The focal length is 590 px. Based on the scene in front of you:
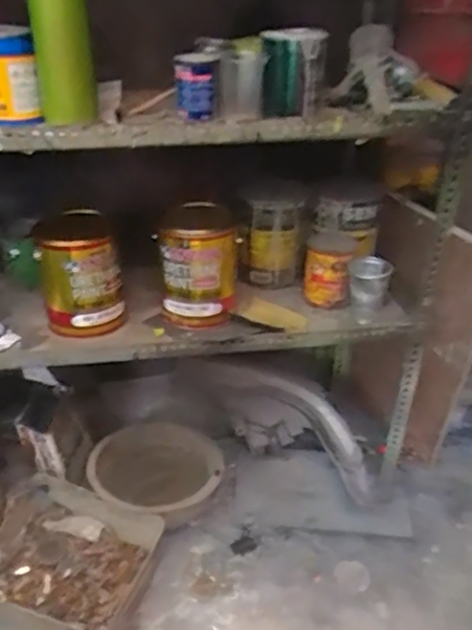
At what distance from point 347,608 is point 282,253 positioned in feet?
2.495

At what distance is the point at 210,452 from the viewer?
54.35 inches

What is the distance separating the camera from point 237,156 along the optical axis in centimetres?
123.3

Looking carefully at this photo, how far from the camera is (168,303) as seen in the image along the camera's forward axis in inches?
46.39

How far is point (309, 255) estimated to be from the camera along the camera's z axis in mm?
1242

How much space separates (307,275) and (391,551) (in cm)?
64.6

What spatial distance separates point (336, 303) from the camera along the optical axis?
1.234 metres

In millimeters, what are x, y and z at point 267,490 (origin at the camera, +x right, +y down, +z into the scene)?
(78, 432, 1428)

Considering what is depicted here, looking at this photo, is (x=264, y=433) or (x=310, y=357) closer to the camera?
(x=264, y=433)

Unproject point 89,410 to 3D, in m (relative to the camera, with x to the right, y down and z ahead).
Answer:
(-0.457, 0.298, 1.812)

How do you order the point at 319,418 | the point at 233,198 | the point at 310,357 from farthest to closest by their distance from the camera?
the point at 310,357 > the point at 319,418 > the point at 233,198

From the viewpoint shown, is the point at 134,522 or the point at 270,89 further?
the point at 134,522

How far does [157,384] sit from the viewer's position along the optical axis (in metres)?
1.567

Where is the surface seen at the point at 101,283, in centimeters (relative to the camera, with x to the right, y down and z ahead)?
(-25.1, -5.8, 110.2)

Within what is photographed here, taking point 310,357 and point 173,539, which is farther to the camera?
point 310,357

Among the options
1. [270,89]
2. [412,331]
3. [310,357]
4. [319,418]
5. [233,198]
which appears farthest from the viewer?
[310,357]

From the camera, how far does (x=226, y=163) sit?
124.8cm

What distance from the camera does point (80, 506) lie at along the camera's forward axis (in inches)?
51.86

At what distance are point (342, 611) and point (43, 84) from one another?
114.0cm

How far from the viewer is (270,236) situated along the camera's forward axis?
1.252 metres

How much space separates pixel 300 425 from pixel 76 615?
2.089ft

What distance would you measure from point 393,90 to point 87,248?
0.599 m

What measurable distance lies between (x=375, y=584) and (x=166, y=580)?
0.454m
